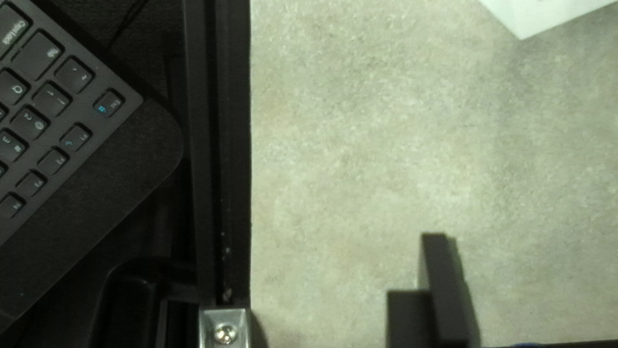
Need to know the nearer one: point (227,172) or point (151,137). Answer in a sentence. -> The nearer one is point (227,172).
What's the camera's distance to point (480,99)? Tell me briefly. -> Looks like 247 mm.
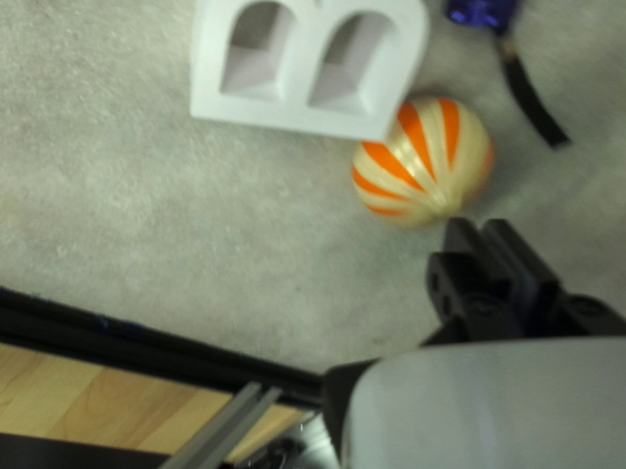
Need to know the nearer one: point (571,185) or point (314,28). Answer in a sentence. -> The nearer one is point (314,28).
What's the camera's distance to point (510,296)? Tell me briefly. -> Looks like 124 mm.
